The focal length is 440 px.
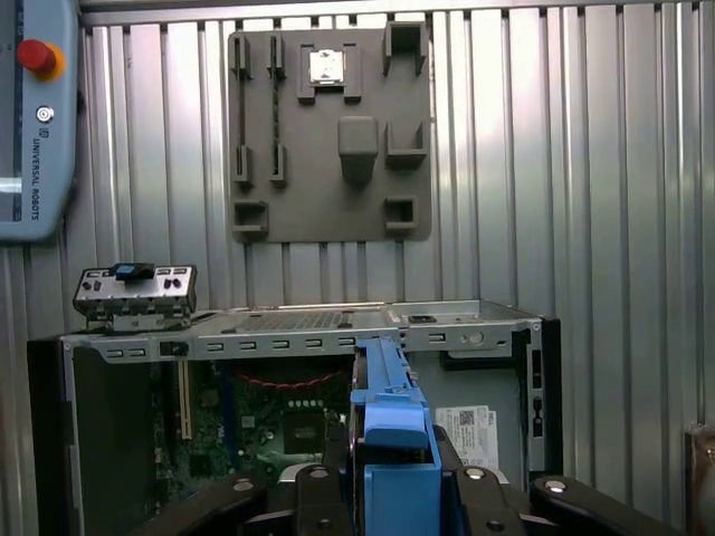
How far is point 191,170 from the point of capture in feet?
1.526

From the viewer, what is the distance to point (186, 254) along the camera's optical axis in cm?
46.8

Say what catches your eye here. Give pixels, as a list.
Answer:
- grey holder plate (331, 130)

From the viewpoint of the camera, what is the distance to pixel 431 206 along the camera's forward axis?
0.465m

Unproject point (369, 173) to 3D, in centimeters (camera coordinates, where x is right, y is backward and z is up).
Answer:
(1.1, -42.6, 9.7)

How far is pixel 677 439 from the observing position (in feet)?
1.541

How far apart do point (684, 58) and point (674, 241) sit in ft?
0.632

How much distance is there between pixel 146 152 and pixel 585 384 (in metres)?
0.529

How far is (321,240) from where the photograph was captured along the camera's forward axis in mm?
459

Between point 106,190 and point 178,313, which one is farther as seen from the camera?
point 106,190

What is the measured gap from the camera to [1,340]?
0.468 m

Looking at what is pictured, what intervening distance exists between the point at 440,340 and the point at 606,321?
10.71 inches

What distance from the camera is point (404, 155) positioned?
0.421 m

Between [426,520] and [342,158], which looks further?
[342,158]

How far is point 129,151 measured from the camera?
46.5 centimetres

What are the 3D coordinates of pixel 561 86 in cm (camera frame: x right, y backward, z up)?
(21.5, -46.1, 19.8)

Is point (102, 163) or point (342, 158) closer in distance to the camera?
point (342, 158)

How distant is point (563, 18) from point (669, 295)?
12.37 inches
